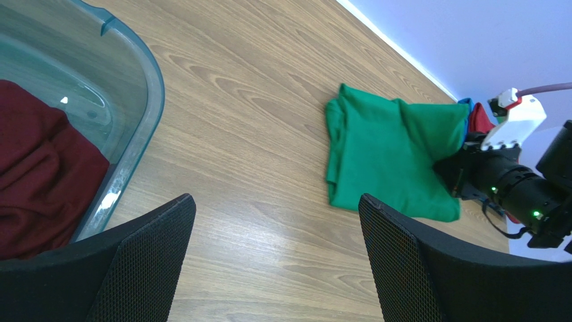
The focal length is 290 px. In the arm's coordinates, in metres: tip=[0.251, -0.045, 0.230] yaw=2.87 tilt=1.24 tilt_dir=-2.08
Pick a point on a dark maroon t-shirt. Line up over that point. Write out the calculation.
Dark maroon t-shirt: pixel (40, 174)
Going straight down, the gripper lands at: (175, 230)
Offset right in the image: about -0.120 m
Offset up in the image: about 0.034 m
Image right, in the arm's axes = (cos(yaw), sin(yaw)) = (cos(2.87), sin(2.87)) = (-0.963, 0.268)
Image up, in the arm's axes = (-sin(yaw), cos(yaw)) = (-0.268, -0.963)
Move = offset right * image right + offset up * image up = -0.120 * (-0.963, 0.268) + 0.034 * (-0.268, -0.963) = (0.106, -0.065) m
Goal = tip + move = (0.251, -0.045) + (0.106, -0.065) = (0.357, -0.110) m
Distance to move = sqrt(0.106^2 + (-0.065)^2) = 0.124 m
Lined up before the move (within 0.02 m)? 0.124 >= 0.02, so no
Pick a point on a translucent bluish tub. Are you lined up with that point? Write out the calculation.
Translucent bluish tub: pixel (144, 80)
Going straight down, the gripper lands at: (175, 230)
Offset right in the image: about -0.059 m
Offset up in the image: about 0.128 m
Image right, in the arm's axes = (cos(yaw), sin(yaw)) = (cos(2.87), sin(2.87)) = (-0.963, 0.268)
Image up, in the arm's axes = (-sin(yaw), cos(yaw)) = (-0.268, -0.963)
Move = offset right * image right + offset up * image up = -0.059 * (-0.963, 0.268) + 0.128 * (-0.268, -0.963) = (0.023, -0.139) m
Goal = tip + move = (0.251, -0.045) + (0.023, -0.139) = (0.274, -0.184) m
Distance to move = sqrt(0.023^2 + (-0.139)^2) = 0.141 m
Lined up (within 0.02 m)? 0.141 >= 0.02, so no
